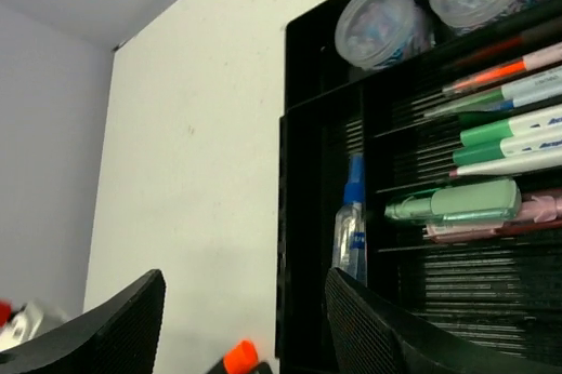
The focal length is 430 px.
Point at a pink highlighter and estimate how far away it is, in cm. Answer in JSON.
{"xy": [551, 208], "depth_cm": 23.9}
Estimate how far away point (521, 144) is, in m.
0.26
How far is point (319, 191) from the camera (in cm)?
37.9
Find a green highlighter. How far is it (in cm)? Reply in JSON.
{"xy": [492, 200], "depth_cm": 25.0}
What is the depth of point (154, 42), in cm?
71.4
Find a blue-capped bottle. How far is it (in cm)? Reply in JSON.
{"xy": [350, 224], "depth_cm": 31.9}
